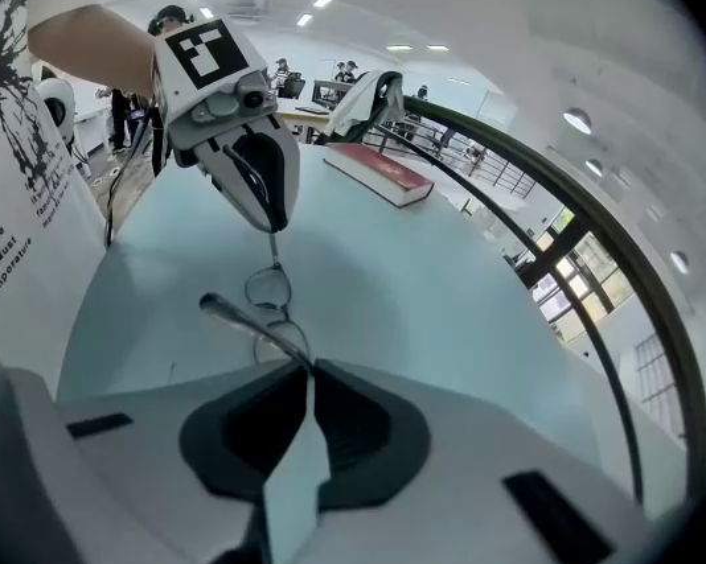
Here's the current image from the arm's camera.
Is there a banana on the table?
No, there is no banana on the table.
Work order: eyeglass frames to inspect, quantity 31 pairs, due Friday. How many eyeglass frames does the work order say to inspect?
31 pairs
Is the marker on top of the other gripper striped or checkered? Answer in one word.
Checkered
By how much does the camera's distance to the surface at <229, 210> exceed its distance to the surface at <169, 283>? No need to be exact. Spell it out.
Ten centimetres
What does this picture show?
Two grippers hold a pair of glasses above a pale table with a red book on it, in a large room with people in the background.
